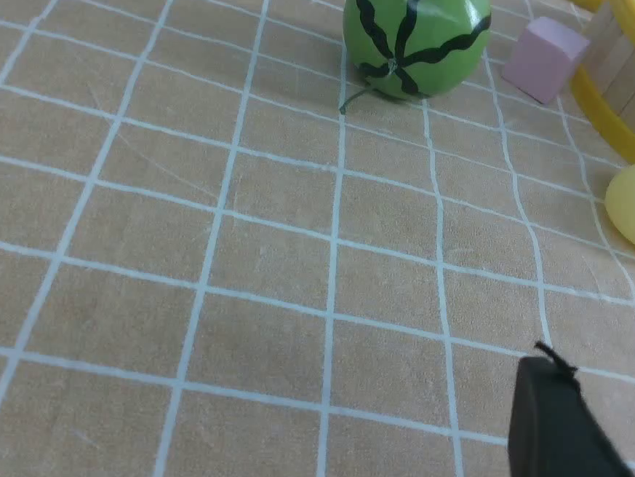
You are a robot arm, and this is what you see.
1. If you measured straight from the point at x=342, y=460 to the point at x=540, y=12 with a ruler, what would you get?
approx. 16.4 inches
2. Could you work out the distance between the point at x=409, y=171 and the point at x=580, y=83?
approx. 7.1 inches
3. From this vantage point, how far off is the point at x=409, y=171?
approx. 12.3 inches
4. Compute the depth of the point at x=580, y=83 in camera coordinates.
approx. 16.5 inches
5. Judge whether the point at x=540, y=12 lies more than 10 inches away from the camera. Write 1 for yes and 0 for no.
1
